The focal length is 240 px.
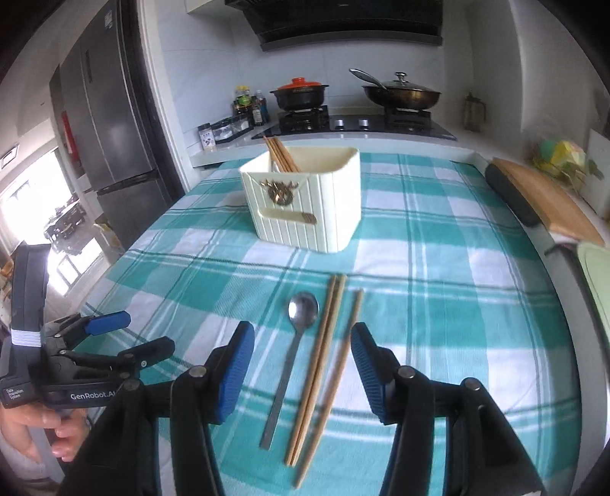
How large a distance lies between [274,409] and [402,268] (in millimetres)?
239

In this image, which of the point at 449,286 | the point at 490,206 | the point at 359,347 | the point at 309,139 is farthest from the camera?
the point at 309,139

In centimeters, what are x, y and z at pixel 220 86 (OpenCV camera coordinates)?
(-40.0, -87.8, 86.0)

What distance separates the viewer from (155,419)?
5.9 cm

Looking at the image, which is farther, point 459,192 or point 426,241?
point 459,192

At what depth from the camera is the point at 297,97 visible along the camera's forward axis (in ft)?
2.511

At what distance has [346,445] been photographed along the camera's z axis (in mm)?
158

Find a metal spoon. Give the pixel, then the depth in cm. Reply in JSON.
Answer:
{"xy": [293, 355], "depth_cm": 23.7}

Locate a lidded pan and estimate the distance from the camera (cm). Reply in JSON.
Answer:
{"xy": [400, 93], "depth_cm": 59.8}

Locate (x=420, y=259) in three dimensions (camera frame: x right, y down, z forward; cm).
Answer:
(17.1, -0.6, 30.6)

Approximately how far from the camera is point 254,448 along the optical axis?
0.163 m

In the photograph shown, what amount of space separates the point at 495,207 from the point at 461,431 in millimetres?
527

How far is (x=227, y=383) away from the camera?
0.245ft

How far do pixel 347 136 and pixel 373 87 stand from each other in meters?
0.265

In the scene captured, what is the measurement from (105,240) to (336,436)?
2.322 meters

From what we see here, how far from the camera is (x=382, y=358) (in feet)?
0.282

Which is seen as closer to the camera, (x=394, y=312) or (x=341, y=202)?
(x=394, y=312)

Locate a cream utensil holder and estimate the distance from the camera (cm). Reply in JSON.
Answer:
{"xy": [305, 198], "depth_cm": 29.3}

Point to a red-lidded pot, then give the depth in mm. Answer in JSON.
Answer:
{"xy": [299, 93], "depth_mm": 749}

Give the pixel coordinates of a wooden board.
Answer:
(545, 198)

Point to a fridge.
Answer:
[111, 133]

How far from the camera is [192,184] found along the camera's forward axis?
85.7cm

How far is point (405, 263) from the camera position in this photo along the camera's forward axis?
12.10 inches
